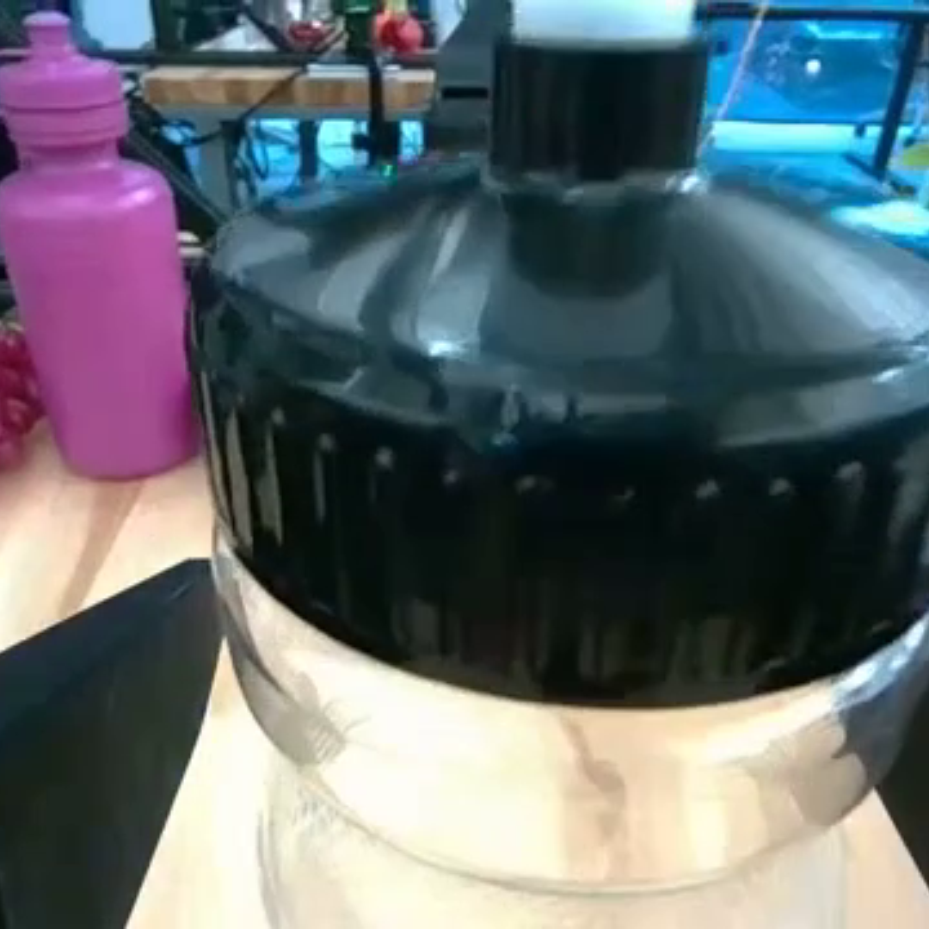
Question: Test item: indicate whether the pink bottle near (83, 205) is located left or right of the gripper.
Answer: left

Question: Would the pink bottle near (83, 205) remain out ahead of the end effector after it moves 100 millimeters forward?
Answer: Yes

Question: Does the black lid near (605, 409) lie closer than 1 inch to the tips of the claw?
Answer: No

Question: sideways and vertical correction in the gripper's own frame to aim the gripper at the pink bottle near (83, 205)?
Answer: Left by 160 millimeters, up by 32 millimeters

